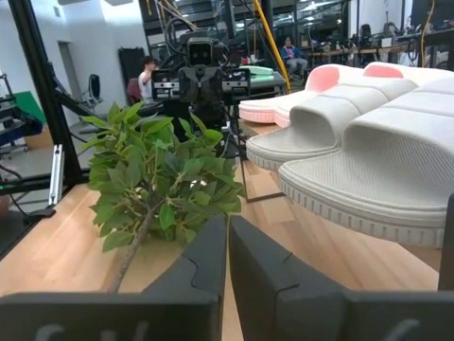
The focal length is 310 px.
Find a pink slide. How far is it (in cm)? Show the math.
Pixel: (256, 109)
Edge pixels: (244, 120), (356, 68)
Apparent size = sqrt((356 - 244)^2 + (120 - 68)^2) = 123 px
Physical size: about 16.7 cm
Depth = focal length * physical size / apparent size = 310 * 16.7 / 123 = 42.1 cm
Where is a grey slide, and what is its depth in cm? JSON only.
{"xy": [423, 151], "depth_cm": 15.3}
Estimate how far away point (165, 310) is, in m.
0.034
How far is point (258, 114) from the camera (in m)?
0.435
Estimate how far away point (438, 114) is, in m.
0.165
